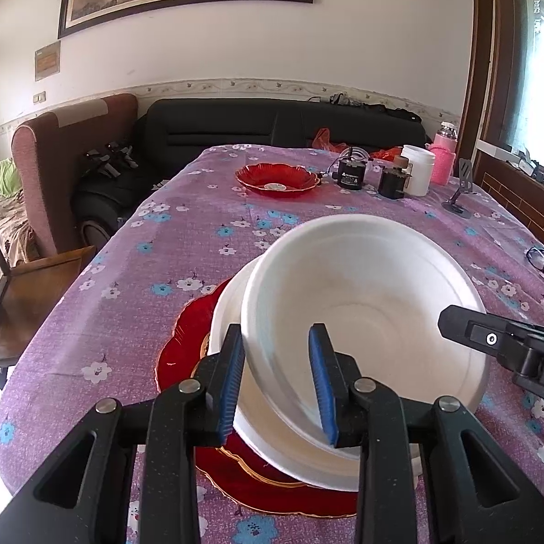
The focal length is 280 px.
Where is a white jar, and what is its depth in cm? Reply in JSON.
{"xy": [421, 159], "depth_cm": 54.8}
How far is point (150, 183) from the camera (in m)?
1.38
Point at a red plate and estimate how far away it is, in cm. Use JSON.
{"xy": [274, 180], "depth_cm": 56.9}
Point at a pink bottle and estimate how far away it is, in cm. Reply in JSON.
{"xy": [446, 139], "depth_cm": 62.6}
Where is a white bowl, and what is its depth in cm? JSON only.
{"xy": [360, 274], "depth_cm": 17.3}
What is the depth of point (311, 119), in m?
1.48
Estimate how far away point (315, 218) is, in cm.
44.1
